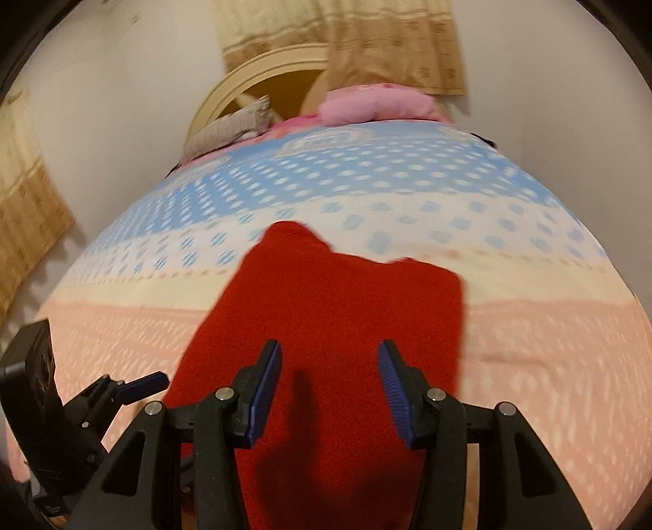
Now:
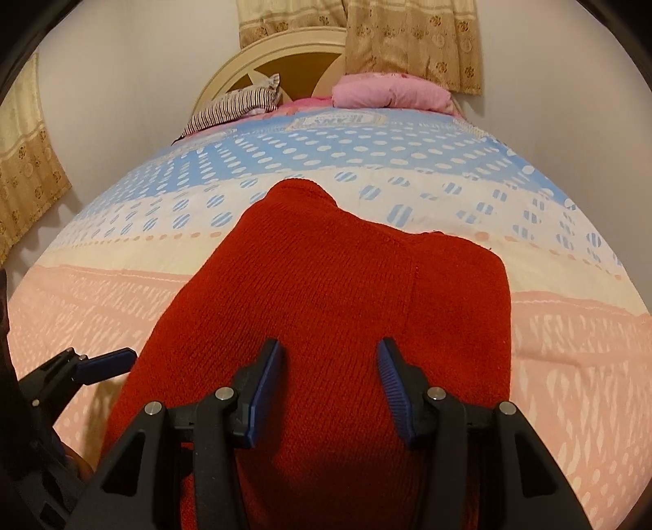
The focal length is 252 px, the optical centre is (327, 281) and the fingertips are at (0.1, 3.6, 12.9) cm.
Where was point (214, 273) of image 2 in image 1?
[225, 308]
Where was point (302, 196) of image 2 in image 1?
[290, 238]
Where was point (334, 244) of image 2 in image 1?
[318, 278]
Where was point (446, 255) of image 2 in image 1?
[409, 279]
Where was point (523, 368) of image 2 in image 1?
[487, 372]
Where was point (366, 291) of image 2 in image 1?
[345, 315]
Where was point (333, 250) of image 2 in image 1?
[318, 283]
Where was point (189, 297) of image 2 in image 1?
[206, 329]
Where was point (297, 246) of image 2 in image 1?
[289, 281]
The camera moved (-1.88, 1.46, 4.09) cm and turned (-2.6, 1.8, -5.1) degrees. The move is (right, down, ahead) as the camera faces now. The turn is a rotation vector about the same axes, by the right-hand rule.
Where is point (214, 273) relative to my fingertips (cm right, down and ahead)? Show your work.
Same point in image 1: (225, 308)
Lens distortion: too large to triangulate
Depth by eye ≈ 15.2 cm
Right of the camera ≈ -7.4 cm
Down from the camera ≈ -0.5 cm
From the fingertips = (right, down, depth) - fingertips = (-7.4, -0.5, 15.2) - (0.1, 3.6, 12.9) = (-7.5, -4.1, 2.3) cm
Between the fingers? no
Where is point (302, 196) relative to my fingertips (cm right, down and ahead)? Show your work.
Same point in image 1: (290, 238)
Lens distortion: too large to triangulate
Depth by eye ≈ 21.5 cm
Right of the camera ≈ -2.3 cm
Down from the camera ≈ -7.6 cm
From the fingertips = (right, down, depth) - fingertips = (-2.3, -7.6, 21.5) - (0.1, 3.6, 12.9) = (-2.4, -11.2, 8.6) cm
Between the fingers? no
